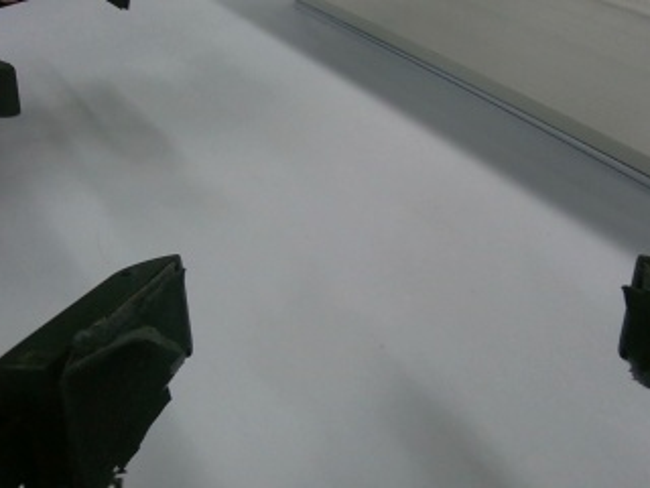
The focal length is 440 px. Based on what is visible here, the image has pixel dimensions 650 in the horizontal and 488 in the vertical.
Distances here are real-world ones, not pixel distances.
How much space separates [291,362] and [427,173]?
12.0cm

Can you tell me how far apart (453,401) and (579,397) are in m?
0.046

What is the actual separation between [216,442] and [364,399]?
55mm

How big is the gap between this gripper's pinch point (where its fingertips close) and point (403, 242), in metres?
0.096

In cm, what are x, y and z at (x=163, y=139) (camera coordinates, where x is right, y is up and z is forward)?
(-9.5, 6.2, 27.0)

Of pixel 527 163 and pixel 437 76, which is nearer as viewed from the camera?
pixel 527 163

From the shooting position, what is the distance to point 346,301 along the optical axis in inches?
7.46

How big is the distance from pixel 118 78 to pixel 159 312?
29.1cm

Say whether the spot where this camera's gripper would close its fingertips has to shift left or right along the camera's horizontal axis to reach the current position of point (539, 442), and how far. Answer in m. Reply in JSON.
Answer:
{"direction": "right", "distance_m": 0.055}

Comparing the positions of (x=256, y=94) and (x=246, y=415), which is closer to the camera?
(x=246, y=415)

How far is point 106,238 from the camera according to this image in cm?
22.6

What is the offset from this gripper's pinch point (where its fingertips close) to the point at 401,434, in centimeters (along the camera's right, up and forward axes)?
(0.8, -6.1, 4.3)

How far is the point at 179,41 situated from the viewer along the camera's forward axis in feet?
1.117

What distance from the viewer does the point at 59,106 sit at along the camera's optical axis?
301 mm

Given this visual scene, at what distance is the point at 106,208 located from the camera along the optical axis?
9.42 inches

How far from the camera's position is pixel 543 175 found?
8.65 inches

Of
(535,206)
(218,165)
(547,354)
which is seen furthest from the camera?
(218,165)

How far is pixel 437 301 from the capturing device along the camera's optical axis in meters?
0.184

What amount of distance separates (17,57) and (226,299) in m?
0.283

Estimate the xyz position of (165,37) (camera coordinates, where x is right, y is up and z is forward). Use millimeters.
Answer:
(-120, 157, 346)

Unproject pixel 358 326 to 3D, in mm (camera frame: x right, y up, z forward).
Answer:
(14, -34, 182)

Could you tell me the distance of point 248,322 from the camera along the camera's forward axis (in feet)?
0.621

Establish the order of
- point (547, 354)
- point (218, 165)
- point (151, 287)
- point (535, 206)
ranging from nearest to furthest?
point (151, 287)
point (547, 354)
point (535, 206)
point (218, 165)

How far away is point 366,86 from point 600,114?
138 millimetres

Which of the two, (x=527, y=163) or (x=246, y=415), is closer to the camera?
(x=246, y=415)

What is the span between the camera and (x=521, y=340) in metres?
0.169

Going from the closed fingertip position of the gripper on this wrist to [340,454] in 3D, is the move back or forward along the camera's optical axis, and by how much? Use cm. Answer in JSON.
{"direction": "forward", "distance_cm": 4.2}
